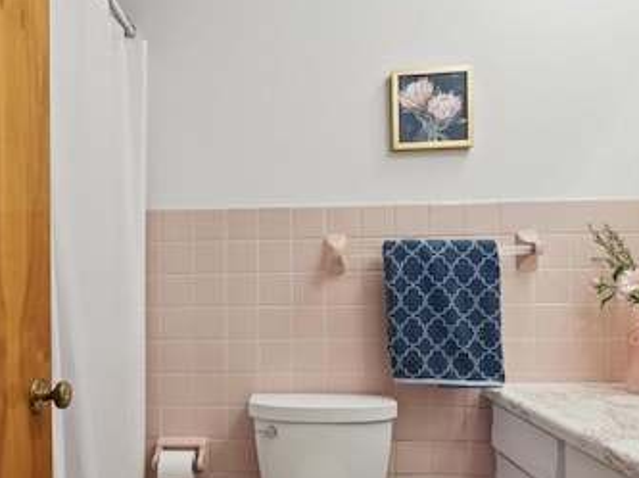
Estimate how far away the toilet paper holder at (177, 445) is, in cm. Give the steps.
Edges: (153, 451), (207, 456)
Real span ≈ 17.4 cm
Span in pixels = √((207 - 153)² + (456 - 451)²) = 54 px
Focal length ≈ 500 px
Depth = focal length × real span / span in pixels = 500 × 17.4 / 54 = 161.1 cm
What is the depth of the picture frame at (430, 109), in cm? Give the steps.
Edges: (389, 109), (473, 109)
Real span ≈ 26.5 cm
Span in pixels = 473 - 389 = 84 px
Depth = focal length × real span / span in pixels = 500 × 26.5 / 84 = 157.7 cm
